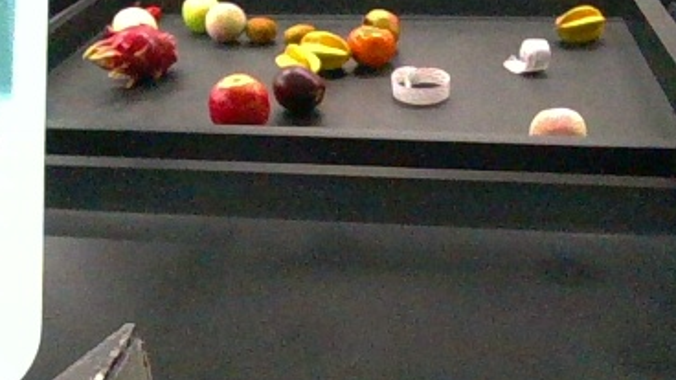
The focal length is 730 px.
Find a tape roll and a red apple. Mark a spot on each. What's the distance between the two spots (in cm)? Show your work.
Tape roll: at (417, 87), depth ~ 122.2 cm
Red apple: at (237, 101), depth ~ 110.0 cm
Gap across the image ~ 28.0 cm
Depth gap = 122.2 - 110.0 = 12.2 cm
Total distance = sqrt(gap across the image**2 + depth gap**2) = sqrt(28.0**2 + 12.2**2) = 30.5 cm
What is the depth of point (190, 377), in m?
0.697
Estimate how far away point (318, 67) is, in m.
1.276
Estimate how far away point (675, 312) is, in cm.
76.1
